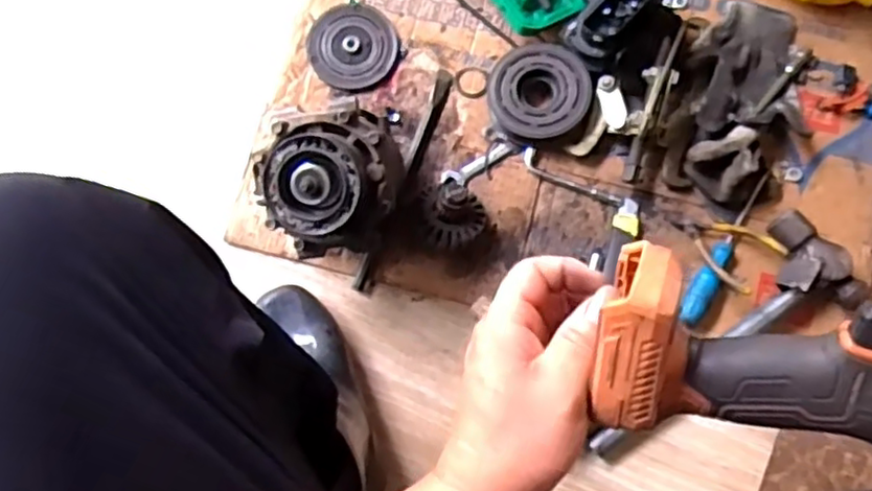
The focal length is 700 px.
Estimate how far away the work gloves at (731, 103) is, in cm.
78.2
